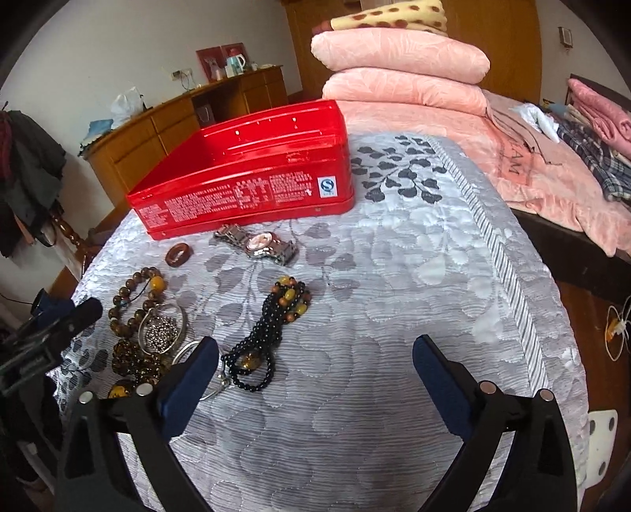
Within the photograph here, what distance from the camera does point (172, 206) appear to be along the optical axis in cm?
21.6

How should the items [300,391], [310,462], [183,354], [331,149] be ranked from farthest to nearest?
1. [331,149]
2. [183,354]
3. [300,391]
4. [310,462]

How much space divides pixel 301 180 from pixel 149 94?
2.268 m

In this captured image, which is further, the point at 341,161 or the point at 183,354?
the point at 341,161

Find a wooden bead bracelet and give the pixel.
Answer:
[156,283]

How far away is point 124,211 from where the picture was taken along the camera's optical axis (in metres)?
1.366

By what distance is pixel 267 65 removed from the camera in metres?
1.968

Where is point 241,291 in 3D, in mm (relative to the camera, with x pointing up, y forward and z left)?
(-18, 180, 57)

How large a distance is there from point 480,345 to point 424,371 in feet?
0.208

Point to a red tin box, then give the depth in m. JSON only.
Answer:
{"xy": [244, 188], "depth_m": 0.203}

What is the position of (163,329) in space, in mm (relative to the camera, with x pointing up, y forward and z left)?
(-48, 162, 121)

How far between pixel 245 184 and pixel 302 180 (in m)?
0.051

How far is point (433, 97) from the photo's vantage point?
62.3 cm

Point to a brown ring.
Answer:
[178, 254]

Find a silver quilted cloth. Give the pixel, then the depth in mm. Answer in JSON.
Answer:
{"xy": [413, 276], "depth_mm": 165}

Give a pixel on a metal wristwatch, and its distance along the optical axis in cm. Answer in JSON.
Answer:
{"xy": [258, 242], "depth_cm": 20.5}

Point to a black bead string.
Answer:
(271, 318)

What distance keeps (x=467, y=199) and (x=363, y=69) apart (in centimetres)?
79.2

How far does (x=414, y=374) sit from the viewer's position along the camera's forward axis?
0.121 metres

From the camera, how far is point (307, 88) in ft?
10.722

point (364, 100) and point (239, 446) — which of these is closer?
point (239, 446)

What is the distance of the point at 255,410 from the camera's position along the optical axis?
0.121 metres

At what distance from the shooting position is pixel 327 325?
152 millimetres
